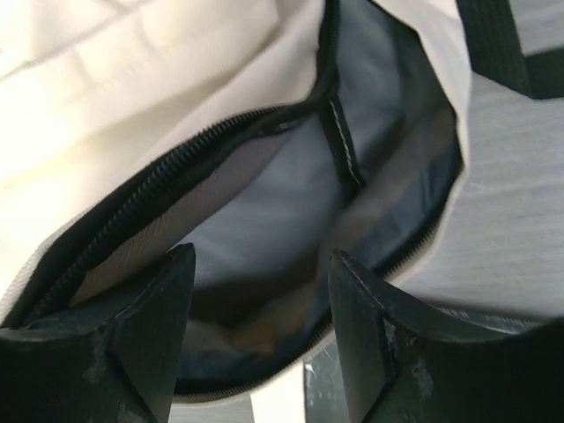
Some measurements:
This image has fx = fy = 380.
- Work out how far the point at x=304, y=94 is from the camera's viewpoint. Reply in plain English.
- Looks like 17.5 centimetres.
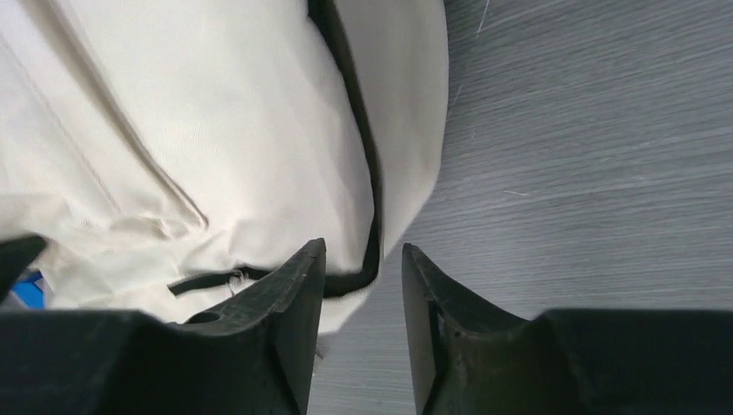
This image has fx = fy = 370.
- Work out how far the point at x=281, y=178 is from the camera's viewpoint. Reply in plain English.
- Looks like 20.9 centimetres.
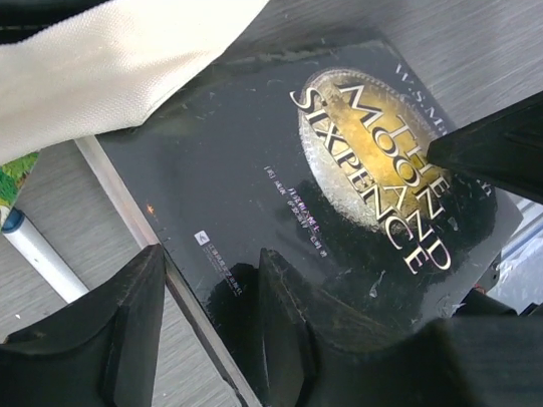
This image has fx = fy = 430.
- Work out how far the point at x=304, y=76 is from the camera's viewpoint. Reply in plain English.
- Looks like 21.2 centimetres.
